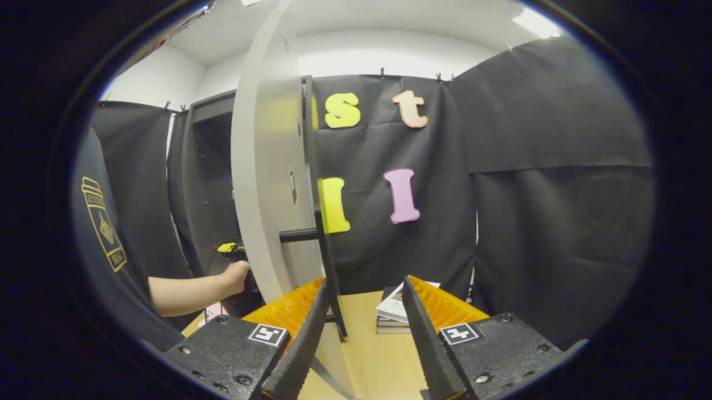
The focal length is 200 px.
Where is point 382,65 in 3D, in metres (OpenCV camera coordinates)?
(0.181, -1.124, 1.104)

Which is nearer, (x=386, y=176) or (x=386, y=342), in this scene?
(x=386, y=342)

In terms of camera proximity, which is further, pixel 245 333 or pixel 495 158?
pixel 495 158

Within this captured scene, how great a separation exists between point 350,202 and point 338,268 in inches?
14.98

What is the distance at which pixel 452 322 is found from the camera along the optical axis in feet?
0.234

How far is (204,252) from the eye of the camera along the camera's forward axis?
0.415 meters

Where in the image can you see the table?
(373,359)

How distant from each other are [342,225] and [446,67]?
1.597 metres

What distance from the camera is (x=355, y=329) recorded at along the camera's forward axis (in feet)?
1.851

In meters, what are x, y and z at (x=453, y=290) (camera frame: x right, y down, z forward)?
(0.612, 0.649, 1.001)

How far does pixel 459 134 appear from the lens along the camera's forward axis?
1099 mm

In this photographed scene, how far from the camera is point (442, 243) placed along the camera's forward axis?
100.3cm

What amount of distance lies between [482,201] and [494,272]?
0.500m

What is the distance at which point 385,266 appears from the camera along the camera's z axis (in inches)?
37.28

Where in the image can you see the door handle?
[323,255]

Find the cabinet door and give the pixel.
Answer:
(268,181)

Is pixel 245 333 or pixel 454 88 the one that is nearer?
pixel 245 333

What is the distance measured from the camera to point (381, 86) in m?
1.106

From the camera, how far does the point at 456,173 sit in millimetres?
1071

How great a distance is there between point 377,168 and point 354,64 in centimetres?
91.5
